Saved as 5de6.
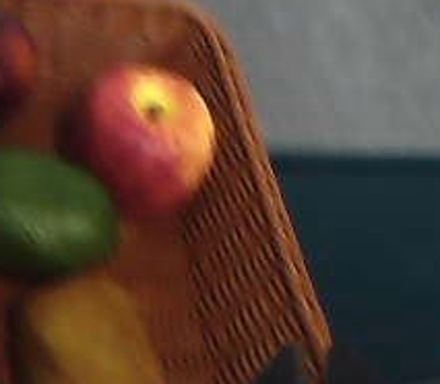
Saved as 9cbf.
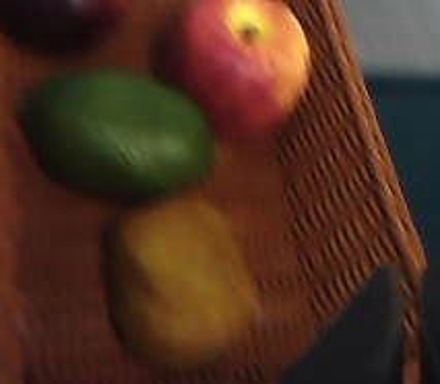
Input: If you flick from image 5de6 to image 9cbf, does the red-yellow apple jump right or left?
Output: right
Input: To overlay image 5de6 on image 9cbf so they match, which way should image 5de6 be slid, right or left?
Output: right
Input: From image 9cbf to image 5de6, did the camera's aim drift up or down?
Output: up
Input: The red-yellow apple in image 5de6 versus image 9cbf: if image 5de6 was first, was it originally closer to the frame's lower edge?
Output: yes
